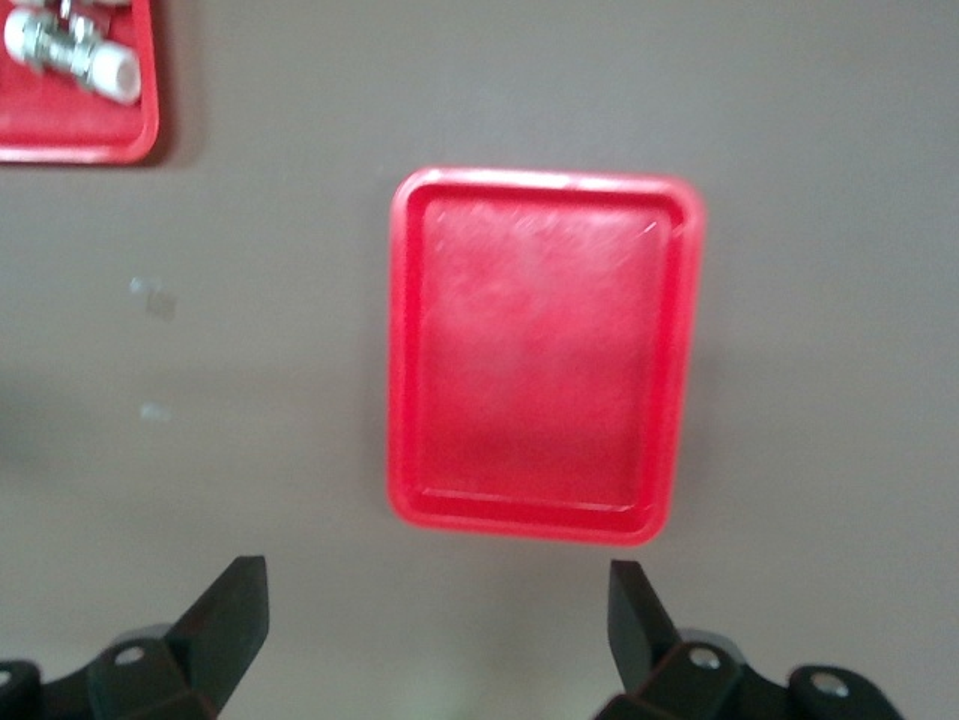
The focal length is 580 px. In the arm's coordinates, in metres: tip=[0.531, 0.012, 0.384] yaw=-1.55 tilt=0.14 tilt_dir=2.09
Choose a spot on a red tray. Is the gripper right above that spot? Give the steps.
Red tray: at (544, 291)
Spot straight below the gripper: (517, 351)
Gap right in the picture: about 0.025 m
Gap up in the picture: about 0.055 m
Picture right, in the arm's axes = (cos(yaw), sin(yaw)) = (cos(-1.55), sin(-1.55)) = (0.021, -1.000)
Picture up, in the arm's axes = (-sin(yaw), cos(yaw)) = (1.000, 0.021)
Move = gap right * picture right + gap up * picture up = 0.025 * (0.021, -1.000) + 0.055 * (1.000, 0.021) = (0.056, -0.024) m
New position = tip + move = (0.531, 0.012) + (0.056, -0.024) = (0.587, -0.012) m
Length of the move = sqrt(0.056^2 + (-0.024)^2) = 0.061 m
Lined up (within 0.02 m)? 0.061 >= 0.02, so no
